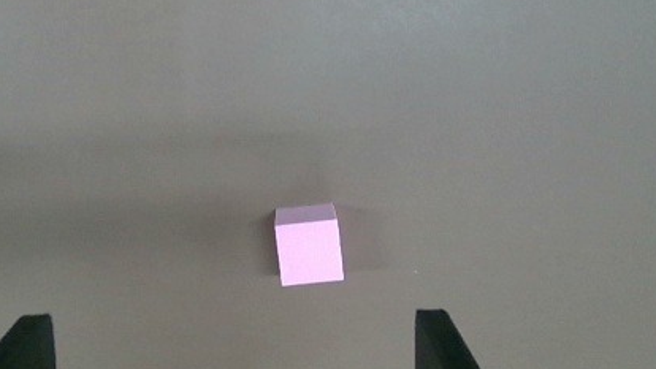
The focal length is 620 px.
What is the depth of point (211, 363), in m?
0.660
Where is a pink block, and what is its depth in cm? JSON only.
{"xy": [308, 244], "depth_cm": 58.6}
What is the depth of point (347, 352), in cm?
65.3
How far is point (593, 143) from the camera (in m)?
0.622
